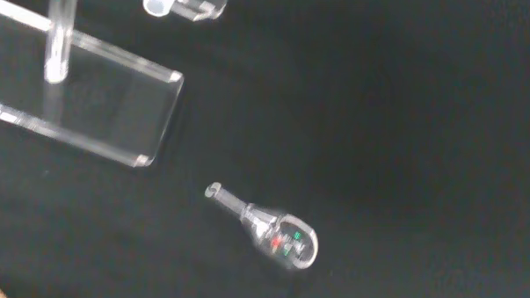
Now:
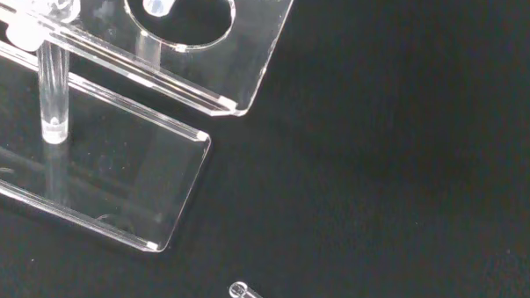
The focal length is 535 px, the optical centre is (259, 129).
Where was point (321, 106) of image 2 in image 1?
[271, 54]
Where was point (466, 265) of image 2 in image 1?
[393, 174]
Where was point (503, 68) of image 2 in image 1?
[419, 24]
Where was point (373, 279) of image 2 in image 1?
[319, 185]
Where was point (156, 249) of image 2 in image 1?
[144, 164]
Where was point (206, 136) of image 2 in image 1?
[178, 77]
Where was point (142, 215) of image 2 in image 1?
[130, 138]
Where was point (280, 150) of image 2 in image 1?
[240, 89]
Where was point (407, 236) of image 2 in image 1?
[345, 153]
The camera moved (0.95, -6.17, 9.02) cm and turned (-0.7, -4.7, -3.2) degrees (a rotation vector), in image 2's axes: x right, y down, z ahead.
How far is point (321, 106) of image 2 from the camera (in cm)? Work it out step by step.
Match in image 1: (271, 54)
Lens distortion: small
Without the rotation = (271, 54) rotated by (0.7, 4.7, 3.2) degrees = (320, 49)
Parallax in y = 49 - 106 = -57 px
Pixels from centre = 49 - 129 = -80 px
Depth = (focal length * move down - pixels from centre * move ahead) / parallax = (535 * (-6.17) - (-80) * 9.02) / (-57) = (-3300.95 - (-721.6)) / (-57) = -2579.35 / (-57) = 45.3 cm
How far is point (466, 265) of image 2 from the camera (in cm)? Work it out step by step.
Match in image 1: (393, 174)
Lens distortion: small
Without the rotation = (393, 174) rotated by (0.7, 4.7, 3.2) degrees = (438, 177)
Parallax in y = 177 - 265 = -88 px
Pixels from centre = 177 - 129 = 48 px
Depth = (focal length * move down - pixels from centre * move ahead) / parallax = (535 * (-6.17) - 48 * 9.02) / (-88) = (-3300.95 - 432.96) / (-88) = -3733.91 / (-88) = 42.4 cm
